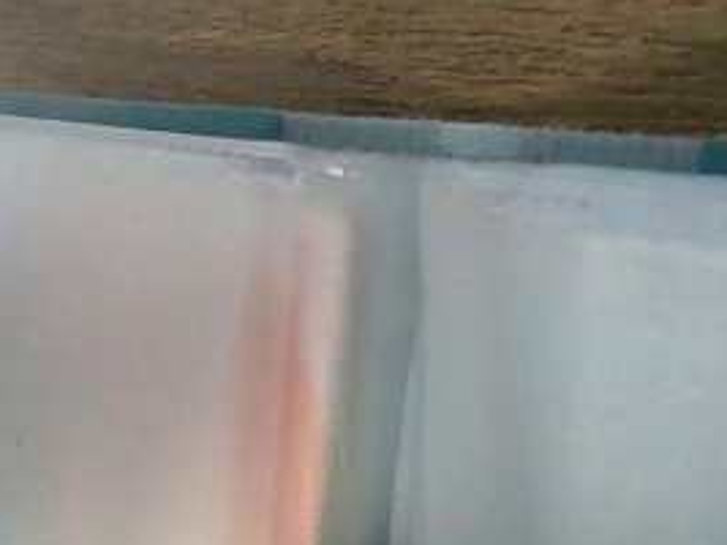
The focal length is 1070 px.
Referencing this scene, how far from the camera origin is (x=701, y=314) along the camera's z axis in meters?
0.07

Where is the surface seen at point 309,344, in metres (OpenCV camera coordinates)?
(-0.005, 0.007, 0.097)

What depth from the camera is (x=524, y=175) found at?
82mm

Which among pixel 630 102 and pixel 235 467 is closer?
pixel 630 102

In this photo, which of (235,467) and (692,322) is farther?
(235,467)

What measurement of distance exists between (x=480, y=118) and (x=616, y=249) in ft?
0.06

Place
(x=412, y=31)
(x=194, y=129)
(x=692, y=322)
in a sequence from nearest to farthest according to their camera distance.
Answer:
(x=692, y=322), (x=412, y=31), (x=194, y=129)

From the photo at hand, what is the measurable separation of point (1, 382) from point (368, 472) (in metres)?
0.06

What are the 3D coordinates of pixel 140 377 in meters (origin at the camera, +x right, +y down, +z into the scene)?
(-0.024, 0.011, 0.114)

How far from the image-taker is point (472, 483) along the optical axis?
85 mm

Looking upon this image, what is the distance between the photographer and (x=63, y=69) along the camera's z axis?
134mm

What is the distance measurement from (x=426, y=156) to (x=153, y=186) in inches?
1.35

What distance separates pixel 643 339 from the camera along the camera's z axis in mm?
75

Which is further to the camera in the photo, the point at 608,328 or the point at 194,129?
the point at 194,129

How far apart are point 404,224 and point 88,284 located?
0.151ft

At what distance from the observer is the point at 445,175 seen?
88 millimetres

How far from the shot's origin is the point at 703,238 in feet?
0.23

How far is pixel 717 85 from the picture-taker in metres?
0.08

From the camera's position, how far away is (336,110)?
10.1 centimetres

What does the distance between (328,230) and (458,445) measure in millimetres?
23

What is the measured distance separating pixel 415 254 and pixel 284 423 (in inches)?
0.86

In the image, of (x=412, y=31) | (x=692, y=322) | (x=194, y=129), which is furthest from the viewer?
(x=194, y=129)

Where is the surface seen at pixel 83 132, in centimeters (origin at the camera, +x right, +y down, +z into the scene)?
(-3.2, -1.6, 12.1)
